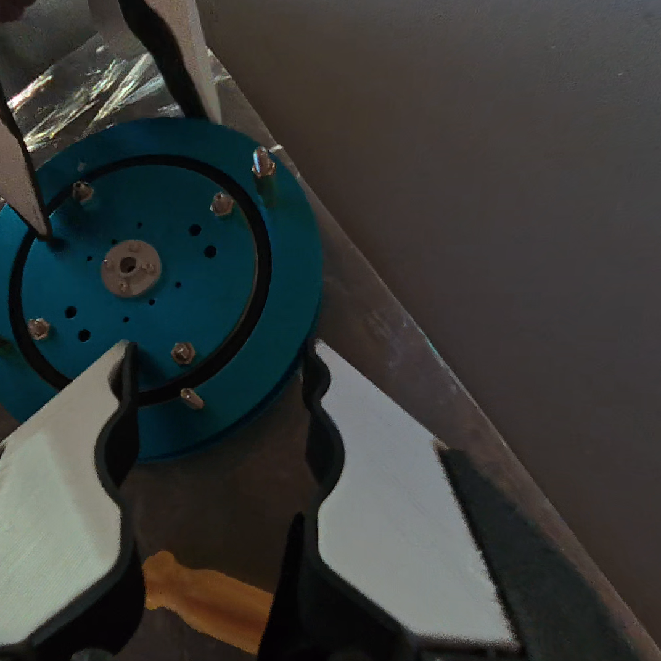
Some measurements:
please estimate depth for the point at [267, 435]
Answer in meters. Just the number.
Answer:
0.163
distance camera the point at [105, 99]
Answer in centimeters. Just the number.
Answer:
21.4
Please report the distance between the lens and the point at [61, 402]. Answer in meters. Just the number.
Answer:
0.095
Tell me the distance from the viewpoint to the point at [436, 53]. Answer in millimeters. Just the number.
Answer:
217
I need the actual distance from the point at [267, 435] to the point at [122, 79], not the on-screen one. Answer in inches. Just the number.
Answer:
6.7
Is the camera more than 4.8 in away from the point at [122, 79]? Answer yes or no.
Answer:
Yes
